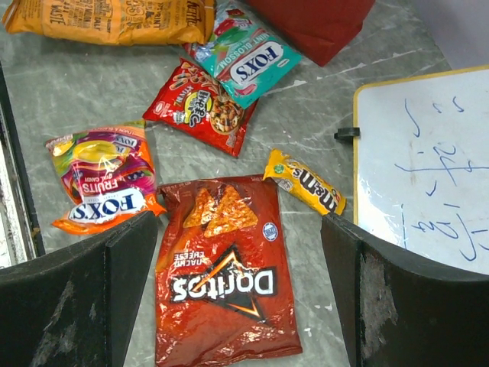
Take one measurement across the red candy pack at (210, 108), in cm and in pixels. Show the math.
True size ≈ 13.3 cm
Edge pixels: (161, 88), (247, 123)
Size in pixels = √((247 - 161)² + (123 - 88)²) = 93 px
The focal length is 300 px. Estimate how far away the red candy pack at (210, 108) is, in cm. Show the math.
Distance from the camera = focal length × true size / size in pixels = 300 × 13.3 / 93 = 42.9 cm
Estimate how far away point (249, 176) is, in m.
0.415
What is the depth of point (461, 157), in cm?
37.7
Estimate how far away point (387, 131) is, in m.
0.424
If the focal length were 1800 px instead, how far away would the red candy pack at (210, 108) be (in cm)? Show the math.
Distance from the camera = focal length × true size / size in pixels = 1800 × 13.3 / 93 = 257.4 cm
